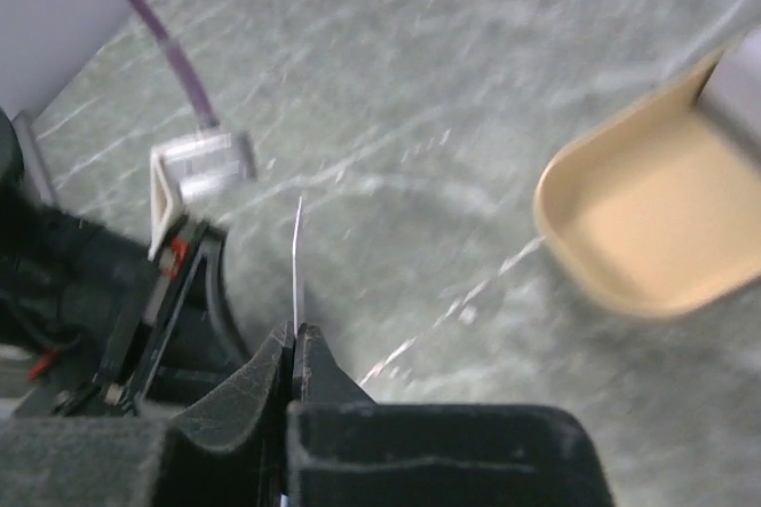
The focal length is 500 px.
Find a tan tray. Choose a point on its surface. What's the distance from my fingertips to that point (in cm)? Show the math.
Where the fingertips would meet: at (301, 334), depth ≈ 14.9 cm
Tan tray: at (666, 218), depth ≈ 27.3 cm
Forward = object depth − fingertip depth = 27.3 − 14.9 = 12.4 cm
Right of the fingertips ≈ 19.8 cm
Down from the fingertips ≈ -4.9 cm
Total distance = √(forward² + right² + down²) = √(12.4² + 19.8² + (-4.9)²) = 23.9 cm
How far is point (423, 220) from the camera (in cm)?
34.2
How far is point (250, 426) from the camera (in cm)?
7.2
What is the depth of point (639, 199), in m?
0.282
